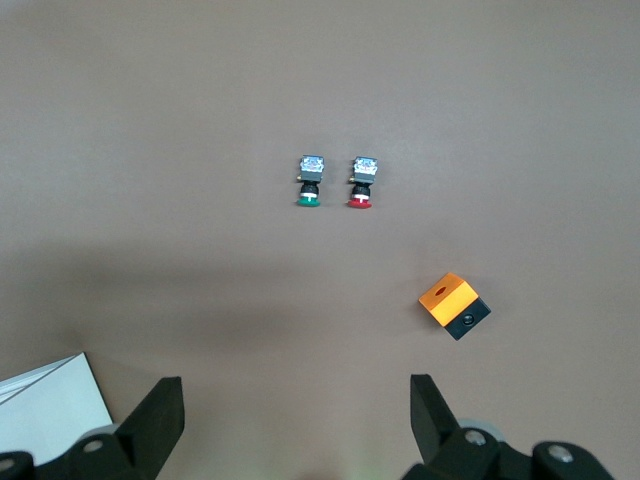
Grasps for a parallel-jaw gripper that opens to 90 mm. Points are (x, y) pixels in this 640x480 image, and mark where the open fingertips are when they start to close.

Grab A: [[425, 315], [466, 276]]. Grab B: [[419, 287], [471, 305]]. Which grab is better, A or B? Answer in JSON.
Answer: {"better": "A", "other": "finger_hits_object"}

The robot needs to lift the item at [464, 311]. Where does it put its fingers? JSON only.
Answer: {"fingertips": [[433, 325], [476, 287]]}

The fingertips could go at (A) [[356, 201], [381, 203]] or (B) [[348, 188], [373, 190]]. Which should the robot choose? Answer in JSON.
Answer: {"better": "B", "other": "finger_hits_object"}

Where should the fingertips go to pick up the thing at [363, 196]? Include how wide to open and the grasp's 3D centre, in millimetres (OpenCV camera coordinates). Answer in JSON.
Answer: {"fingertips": [[343, 180], [378, 184]], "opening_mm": 57, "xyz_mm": [63, -96, 637]}

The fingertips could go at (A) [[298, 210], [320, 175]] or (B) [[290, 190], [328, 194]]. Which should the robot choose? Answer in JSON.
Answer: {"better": "B", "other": "finger_hits_object"}

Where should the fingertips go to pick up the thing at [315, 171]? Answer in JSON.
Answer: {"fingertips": [[294, 179], [327, 182]]}

